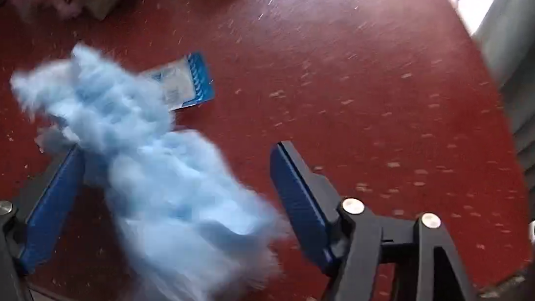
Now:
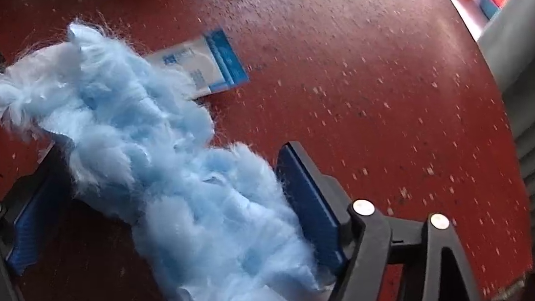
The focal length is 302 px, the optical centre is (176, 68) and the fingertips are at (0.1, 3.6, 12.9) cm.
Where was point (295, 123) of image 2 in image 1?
[253, 126]
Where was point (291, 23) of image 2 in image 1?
[256, 33]
